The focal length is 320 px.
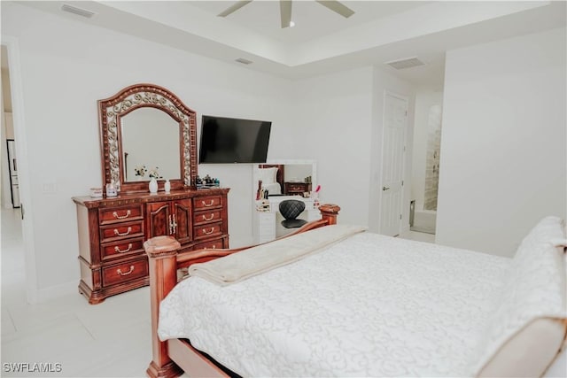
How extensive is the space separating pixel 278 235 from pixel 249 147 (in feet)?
4.49

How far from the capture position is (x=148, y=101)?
3.49 meters

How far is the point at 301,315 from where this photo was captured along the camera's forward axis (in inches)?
51.8

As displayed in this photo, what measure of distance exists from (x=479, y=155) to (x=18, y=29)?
4711mm

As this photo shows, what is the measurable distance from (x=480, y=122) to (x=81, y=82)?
4253 mm

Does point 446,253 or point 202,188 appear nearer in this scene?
point 446,253

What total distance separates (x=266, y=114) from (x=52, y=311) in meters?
3.51

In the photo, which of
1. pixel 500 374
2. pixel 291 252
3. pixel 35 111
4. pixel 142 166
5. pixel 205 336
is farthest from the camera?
pixel 142 166

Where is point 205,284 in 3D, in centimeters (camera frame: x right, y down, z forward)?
(-40, 49, 161)

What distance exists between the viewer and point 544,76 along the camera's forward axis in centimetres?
322

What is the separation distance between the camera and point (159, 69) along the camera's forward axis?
3598 millimetres

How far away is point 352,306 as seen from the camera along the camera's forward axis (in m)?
1.40

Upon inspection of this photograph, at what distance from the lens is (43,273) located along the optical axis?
2957mm

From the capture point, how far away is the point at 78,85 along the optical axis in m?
3.03

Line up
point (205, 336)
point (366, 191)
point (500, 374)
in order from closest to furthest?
point (500, 374) < point (205, 336) < point (366, 191)

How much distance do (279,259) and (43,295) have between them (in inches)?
98.6

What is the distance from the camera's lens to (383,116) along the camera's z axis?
4.69 meters

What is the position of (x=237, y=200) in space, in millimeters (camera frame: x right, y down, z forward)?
(-663, 167, 4594)

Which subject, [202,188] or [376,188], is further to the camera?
[376,188]

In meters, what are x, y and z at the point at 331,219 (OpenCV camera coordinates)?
(0.44, 0.29, 2.91)

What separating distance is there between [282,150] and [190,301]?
3796 millimetres

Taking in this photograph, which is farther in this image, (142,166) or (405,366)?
(142,166)

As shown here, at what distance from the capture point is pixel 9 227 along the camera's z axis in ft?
18.7
